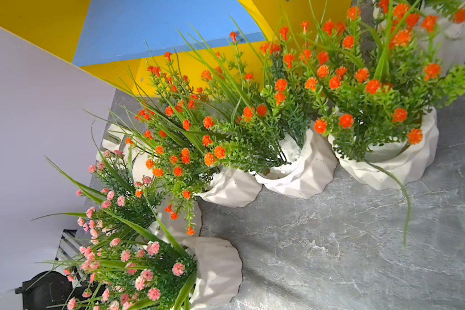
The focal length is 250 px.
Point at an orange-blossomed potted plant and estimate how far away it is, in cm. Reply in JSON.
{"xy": [267, 112], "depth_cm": 19.9}
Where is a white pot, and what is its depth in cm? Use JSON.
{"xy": [409, 163], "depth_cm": 21.0}
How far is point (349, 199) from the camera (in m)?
0.296
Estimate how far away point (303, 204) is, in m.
0.326
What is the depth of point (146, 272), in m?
0.235
